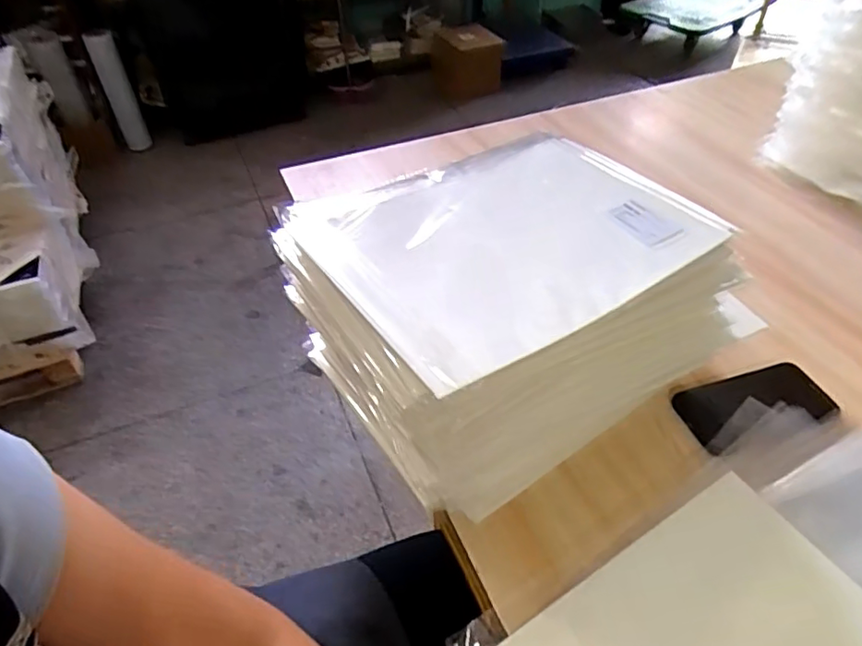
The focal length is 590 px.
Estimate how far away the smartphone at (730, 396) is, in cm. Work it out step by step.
Edge pixels: (687, 427), (817, 384)
Actual size across the line of sight ≈ 13.7 cm
Size in the image = √((817 − 687)² + (427 − 384)²) = 137 px
Distance from the camera = focal length × actual size / size in the image = 590 × 13.7 / 137 = 59.0 cm
